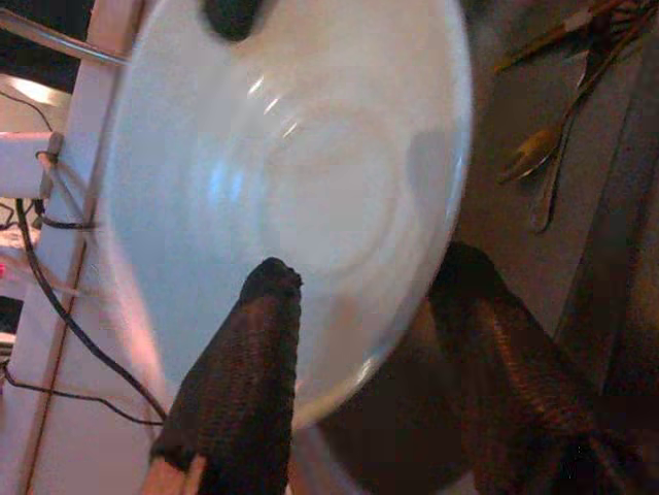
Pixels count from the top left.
Is the point at (26, 21) at less than 55 centimeters from the camera? Reply YES or NO. -> YES
What's the camera depth reading for the plate seen at (288, 186)? Measure in centimetres. Just the number. -> 17.4
Is the point at (365, 145) nearer to the point the photo was taken from than the point at (83, 70)? Reply YES or NO. -> YES
Answer this for the image: the point at (242, 167) closer to the camera than the point at (453, 367)? Reply YES or NO. -> NO
Checking: how far is the point at (365, 145) from the plate seen at (288, 186)? Measure in centimetres. Just the number. -> 4.1
How far does the point at (242, 167) sit from the point at (298, 34)? Measure in centimetres. Just the number. -> 6.0
Tell me how far it is between the point at (83, 70) and the point at (26, 21). Measure in centimetres. Just the number. -> 6.0
What's the depth of the point at (298, 34) in this frame? Measure in centimetres. Just the number. -> 15.0
